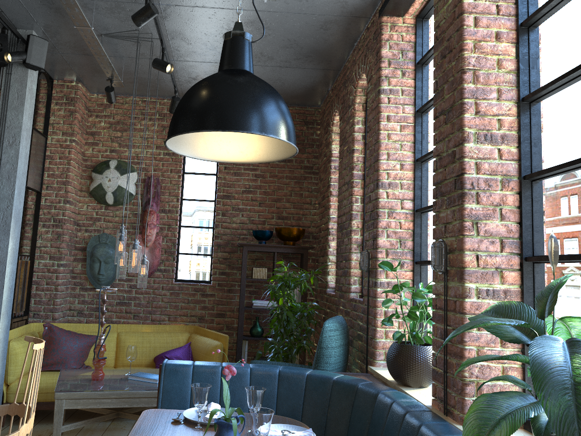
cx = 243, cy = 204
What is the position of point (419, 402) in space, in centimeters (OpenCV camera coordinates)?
(82, 92, 233)

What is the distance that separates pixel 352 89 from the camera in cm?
421

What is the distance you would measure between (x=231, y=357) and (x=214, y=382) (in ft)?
8.50

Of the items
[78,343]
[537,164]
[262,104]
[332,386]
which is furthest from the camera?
[78,343]

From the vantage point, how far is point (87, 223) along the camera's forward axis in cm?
557

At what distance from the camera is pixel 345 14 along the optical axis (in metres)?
3.74

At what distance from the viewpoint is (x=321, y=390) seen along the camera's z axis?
9.24 feet

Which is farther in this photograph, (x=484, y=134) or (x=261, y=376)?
(x=261, y=376)

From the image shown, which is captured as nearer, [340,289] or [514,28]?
[514,28]

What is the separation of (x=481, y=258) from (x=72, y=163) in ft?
14.2

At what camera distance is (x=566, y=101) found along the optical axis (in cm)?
192

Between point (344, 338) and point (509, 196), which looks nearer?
point (509, 196)

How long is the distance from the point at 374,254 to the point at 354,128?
4.17ft

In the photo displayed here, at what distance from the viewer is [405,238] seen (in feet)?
10.8

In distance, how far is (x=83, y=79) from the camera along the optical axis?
5.36m

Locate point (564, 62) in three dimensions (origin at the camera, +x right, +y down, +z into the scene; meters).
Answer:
(1.25, -0.56, 1.94)

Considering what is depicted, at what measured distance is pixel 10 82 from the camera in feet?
13.8

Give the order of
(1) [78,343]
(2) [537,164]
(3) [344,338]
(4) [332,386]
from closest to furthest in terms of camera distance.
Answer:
(2) [537,164]
(4) [332,386]
(3) [344,338]
(1) [78,343]

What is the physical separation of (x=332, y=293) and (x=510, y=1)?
117 inches

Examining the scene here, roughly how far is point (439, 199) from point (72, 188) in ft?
13.3

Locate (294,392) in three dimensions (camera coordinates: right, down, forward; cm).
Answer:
(30, 108, 288)

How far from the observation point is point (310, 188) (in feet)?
18.7

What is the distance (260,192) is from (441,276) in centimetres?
351
